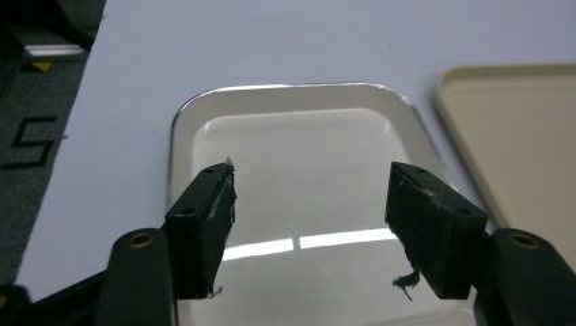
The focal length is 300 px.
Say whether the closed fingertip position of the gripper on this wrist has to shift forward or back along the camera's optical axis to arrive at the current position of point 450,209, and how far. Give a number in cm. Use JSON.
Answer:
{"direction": "back", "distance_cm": 4.1}

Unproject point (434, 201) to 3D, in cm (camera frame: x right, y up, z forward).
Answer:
(3.9, -1.0, 7.9)

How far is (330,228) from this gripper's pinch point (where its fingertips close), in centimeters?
6.6

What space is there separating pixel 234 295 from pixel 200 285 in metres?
0.08

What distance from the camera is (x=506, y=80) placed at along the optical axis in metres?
0.25

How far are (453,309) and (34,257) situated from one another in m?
0.22

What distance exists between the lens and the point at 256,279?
0.499ft

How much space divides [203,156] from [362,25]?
20.2 cm

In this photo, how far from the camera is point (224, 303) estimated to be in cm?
14.5

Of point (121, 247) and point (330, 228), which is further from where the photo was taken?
point (330, 228)

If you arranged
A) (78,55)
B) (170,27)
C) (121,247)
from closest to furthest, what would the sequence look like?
(121,247), (170,27), (78,55)

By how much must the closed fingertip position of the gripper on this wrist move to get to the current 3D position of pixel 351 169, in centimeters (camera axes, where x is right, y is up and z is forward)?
(3.1, 0.4, 7.9)

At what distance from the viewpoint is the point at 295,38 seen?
0.26m

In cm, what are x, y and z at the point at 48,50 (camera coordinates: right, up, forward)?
(-82.2, 38.5, 100.2)

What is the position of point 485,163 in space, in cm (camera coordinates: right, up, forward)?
(13.7, 0.0, 20.4)

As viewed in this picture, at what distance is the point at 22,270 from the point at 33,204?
0.81 meters

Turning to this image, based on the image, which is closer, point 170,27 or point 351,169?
point 351,169

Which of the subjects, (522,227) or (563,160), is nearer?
(522,227)

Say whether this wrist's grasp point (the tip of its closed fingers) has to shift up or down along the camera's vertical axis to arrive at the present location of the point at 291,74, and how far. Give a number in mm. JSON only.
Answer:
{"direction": "up", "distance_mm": 79}

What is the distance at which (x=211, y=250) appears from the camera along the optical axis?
0.08 meters

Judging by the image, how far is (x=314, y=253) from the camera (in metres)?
0.16

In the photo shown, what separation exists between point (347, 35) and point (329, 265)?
0.21 m

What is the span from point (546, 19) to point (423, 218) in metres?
0.38

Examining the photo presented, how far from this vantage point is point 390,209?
0.338 ft

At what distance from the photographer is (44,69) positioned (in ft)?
3.32

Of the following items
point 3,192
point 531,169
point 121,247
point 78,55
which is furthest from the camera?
point 78,55

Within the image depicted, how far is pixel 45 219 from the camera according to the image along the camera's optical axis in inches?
6.53
